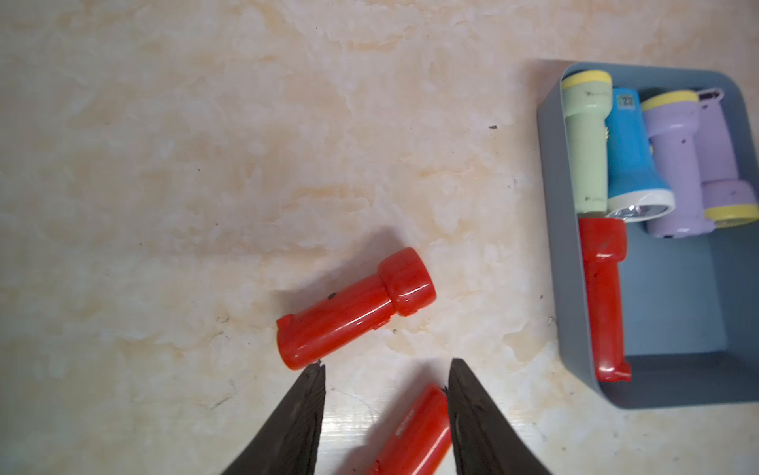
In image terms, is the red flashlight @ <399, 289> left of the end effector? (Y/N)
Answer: N
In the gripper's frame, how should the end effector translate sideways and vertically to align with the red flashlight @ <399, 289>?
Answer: 1.3cm to the right, 3.4cm down
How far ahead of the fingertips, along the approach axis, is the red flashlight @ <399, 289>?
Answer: 8.9cm
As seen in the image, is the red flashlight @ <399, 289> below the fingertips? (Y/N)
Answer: N
